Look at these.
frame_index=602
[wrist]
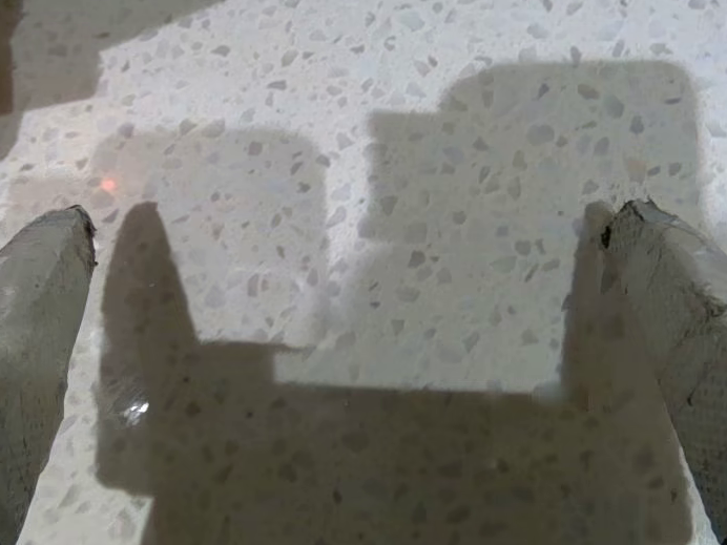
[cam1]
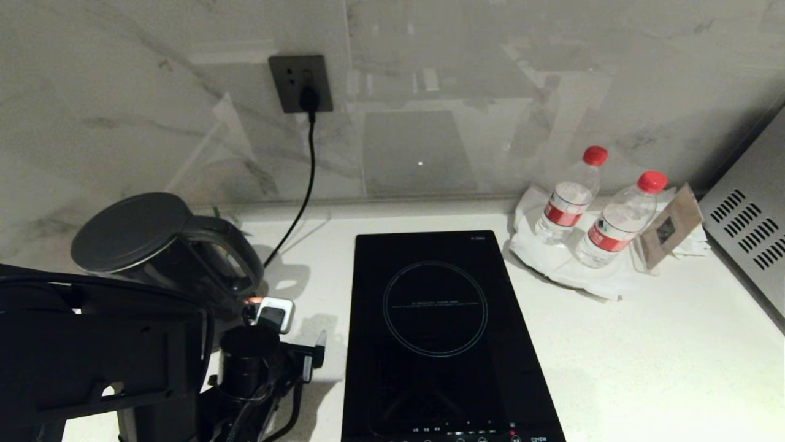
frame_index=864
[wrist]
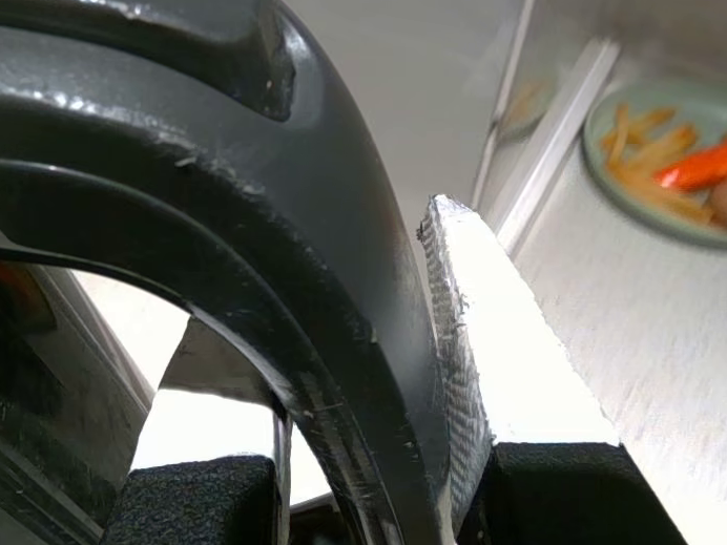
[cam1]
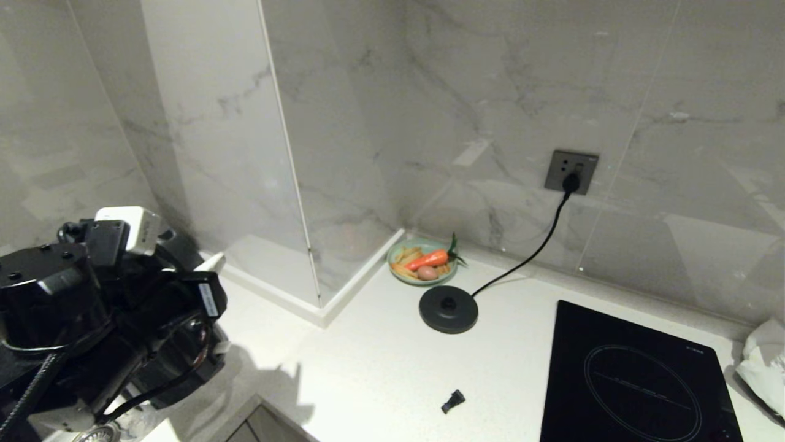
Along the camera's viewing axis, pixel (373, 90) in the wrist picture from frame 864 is 0.293 m out.
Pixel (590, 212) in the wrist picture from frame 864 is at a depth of 0.577 m.
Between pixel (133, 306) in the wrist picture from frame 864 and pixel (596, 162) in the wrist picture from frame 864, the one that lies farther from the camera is pixel (596, 162) in the wrist picture from frame 864.
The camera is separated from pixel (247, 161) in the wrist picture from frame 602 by 0.150 m.
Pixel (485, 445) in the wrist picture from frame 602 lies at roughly 0.135 m from the camera.
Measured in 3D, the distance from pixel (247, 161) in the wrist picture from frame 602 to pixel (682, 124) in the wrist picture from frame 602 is 0.092 m.
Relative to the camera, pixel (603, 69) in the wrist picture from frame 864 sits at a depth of 0.633 m.
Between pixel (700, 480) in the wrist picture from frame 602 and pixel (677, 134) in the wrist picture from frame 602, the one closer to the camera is pixel (700, 480) in the wrist picture from frame 602.
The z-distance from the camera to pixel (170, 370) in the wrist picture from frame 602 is 0.142 m.
